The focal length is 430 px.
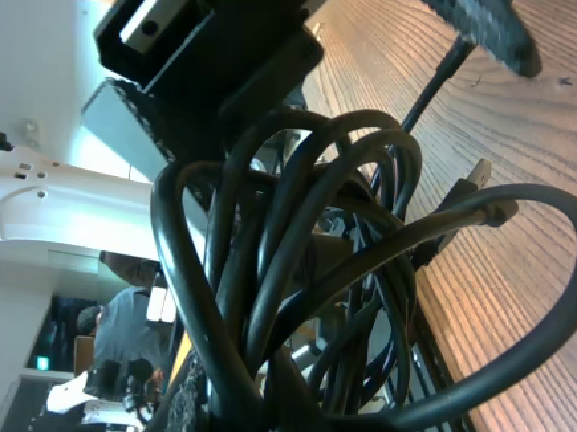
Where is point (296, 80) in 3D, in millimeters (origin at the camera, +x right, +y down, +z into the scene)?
(3, -53, 169)

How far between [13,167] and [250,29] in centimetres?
25.5

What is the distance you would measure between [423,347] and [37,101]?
4117 millimetres

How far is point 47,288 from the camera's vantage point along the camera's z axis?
408.9 centimetres

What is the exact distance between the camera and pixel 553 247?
26.6 cm

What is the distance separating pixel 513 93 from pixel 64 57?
3903 mm

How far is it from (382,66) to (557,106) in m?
0.285

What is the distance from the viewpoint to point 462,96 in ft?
1.233

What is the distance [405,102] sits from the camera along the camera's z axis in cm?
46.9

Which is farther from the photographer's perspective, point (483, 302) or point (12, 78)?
point (12, 78)

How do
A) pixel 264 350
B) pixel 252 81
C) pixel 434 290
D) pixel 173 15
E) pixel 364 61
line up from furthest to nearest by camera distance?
pixel 364 61
pixel 434 290
pixel 252 81
pixel 173 15
pixel 264 350

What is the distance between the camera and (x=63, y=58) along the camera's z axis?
3.421m

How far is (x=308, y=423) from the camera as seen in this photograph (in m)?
0.062

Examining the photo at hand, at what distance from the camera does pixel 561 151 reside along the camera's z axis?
0.274 metres

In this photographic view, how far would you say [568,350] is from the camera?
24.5 cm

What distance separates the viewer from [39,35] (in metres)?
3.301

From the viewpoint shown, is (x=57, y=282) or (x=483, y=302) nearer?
(x=483, y=302)

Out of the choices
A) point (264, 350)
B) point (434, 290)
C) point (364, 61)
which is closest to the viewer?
point (264, 350)

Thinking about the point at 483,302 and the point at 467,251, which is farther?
the point at 467,251

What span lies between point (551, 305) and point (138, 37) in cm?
26.1

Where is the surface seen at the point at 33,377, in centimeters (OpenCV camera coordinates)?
(-218.6, 138.6, 355.0)

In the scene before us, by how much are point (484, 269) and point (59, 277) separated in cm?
460.7

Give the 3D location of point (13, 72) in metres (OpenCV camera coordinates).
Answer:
(-2.322, -1.217, 3.428)
